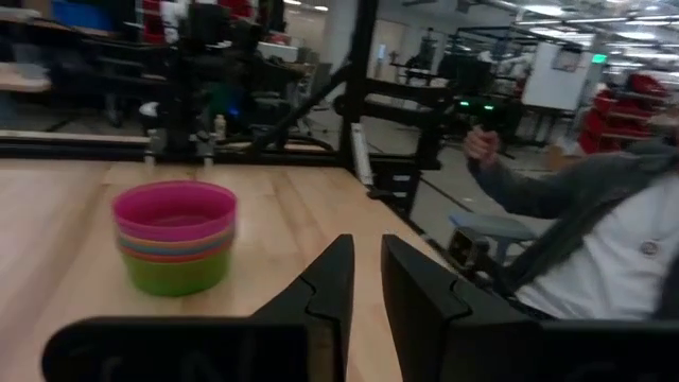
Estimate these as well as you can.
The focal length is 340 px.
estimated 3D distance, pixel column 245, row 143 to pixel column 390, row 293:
748 mm
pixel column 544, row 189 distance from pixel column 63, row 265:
1009 mm
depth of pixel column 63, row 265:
346 mm
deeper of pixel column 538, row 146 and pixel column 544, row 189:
pixel column 538, row 146
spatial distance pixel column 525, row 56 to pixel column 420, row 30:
1506 mm
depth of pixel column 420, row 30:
4994 mm
